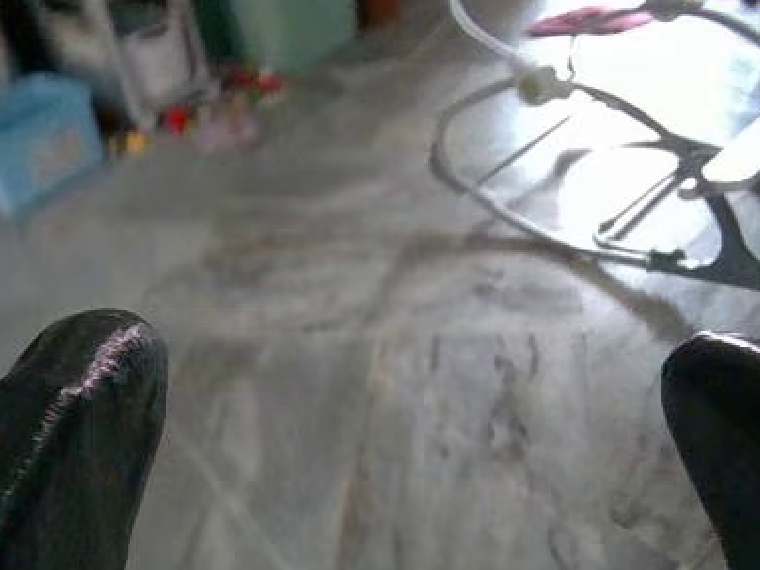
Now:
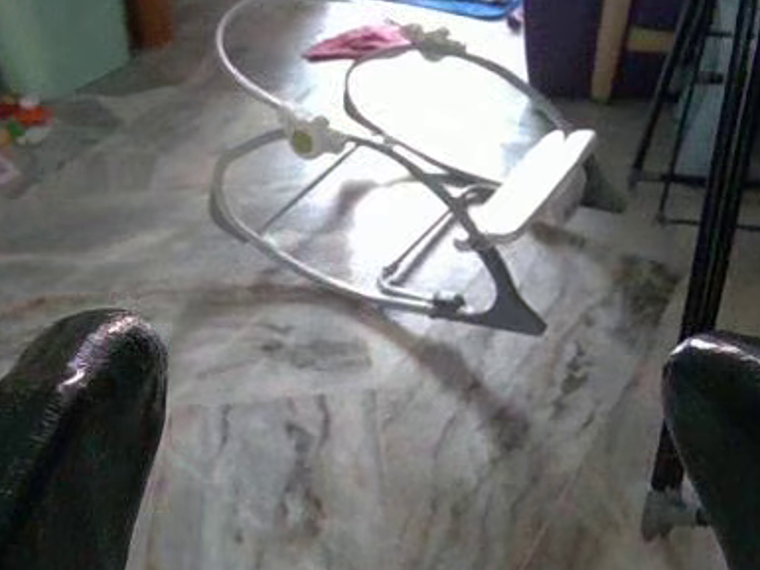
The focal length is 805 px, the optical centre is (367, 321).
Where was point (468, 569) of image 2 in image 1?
[676, 504]
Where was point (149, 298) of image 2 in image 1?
[368, 241]
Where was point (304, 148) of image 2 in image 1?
[532, 93]
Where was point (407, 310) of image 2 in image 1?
[623, 263]
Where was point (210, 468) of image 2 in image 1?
[420, 389]
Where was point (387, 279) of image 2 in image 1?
[604, 233]
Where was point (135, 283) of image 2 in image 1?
[356, 227]
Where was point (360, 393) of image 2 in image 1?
[570, 336]
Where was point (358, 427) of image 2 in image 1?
[567, 366]
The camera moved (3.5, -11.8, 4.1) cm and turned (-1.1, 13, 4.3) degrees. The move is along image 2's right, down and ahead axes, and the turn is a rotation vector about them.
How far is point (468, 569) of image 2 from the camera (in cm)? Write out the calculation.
Match in image 1: (676, 504)
Lens distortion: small
Without the rotation = (676, 504) rotated by (1.1, -13, -4.3) degrees = (491, 462)
Shift in y = 462 - 569 = -107 px
Pixels from centre = 462 - 321 = 141 px
Depth = (focal length · move down - pixels from centre · move ahead) / shift = (805 · (-11.8) - 141 · 4.1) / (-107) = (-9499 - 578.1) / (-107) = -10077.1 / (-107) = 94.2 cm
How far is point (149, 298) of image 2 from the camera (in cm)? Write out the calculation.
Match in image 1: (368, 241)
Lens distortion: small
Without the rotation = (368, 241) rotated by (1.1, -13, -4.3) degrees = (175, 230)
Shift in y = 230 - 298 = -68 px
Pixels from centre = 230 - 321 = -91 px
Depth = (focal length · move down - pixels from centre · move ahead) / shift = (805 · (-11.8) - (-91) · 4.1) / (-68) = (-9499 - (-373.1)) / (-68) = -9125.9 / (-68) = 134.2 cm
